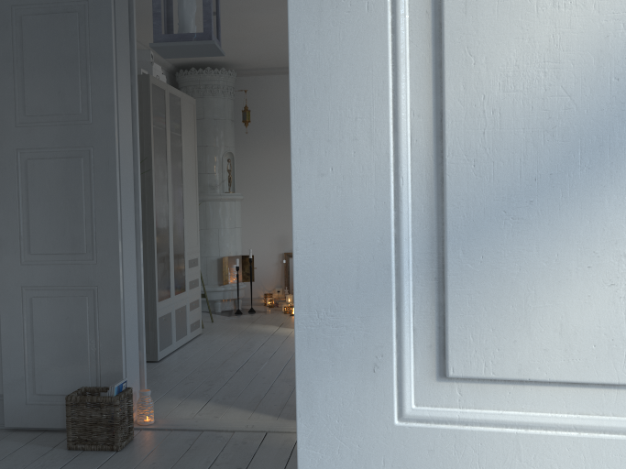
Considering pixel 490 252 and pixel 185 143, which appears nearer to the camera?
pixel 490 252

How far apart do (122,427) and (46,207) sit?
1195 mm

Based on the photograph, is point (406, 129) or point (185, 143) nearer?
point (406, 129)

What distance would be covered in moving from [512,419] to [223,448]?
3.13 metres

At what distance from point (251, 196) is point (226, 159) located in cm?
64

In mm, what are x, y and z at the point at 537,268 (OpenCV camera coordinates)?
(249, 38, 918)

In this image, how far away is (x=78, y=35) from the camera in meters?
4.09

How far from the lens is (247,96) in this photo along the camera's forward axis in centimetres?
974

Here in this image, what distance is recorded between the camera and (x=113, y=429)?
13.0ft

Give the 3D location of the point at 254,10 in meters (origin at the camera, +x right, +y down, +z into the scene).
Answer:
(-0.49, -1.88, 6.84)

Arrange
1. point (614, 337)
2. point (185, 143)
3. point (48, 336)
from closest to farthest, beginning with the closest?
point (614, 337)
point (48, 336)
point (185, 143)

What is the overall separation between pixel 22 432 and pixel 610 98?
3944mm

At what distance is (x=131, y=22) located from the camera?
4426 mm

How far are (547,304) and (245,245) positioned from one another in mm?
8950

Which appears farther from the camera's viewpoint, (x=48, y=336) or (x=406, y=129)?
(x=48, y=336)

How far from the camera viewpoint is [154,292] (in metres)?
6.08

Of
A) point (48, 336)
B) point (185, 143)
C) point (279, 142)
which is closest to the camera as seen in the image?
point (48, 336)

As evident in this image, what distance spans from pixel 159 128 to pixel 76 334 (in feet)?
7.14

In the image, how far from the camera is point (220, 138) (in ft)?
29.9

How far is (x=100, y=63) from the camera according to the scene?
4.08 m

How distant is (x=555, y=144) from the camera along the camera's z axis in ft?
2.98

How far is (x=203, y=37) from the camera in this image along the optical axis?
2768mm

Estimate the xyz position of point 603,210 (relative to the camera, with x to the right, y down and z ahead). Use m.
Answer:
(0.31, -0.03, 0.90)
